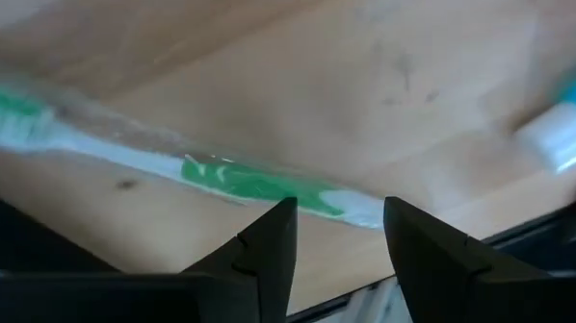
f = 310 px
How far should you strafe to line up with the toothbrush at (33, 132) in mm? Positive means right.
-92
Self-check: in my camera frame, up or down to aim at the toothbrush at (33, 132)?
up
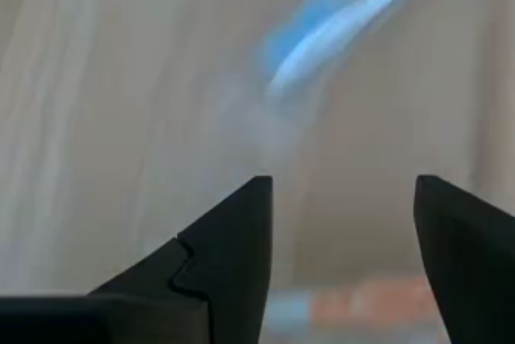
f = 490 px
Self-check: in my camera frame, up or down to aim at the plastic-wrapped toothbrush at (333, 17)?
up
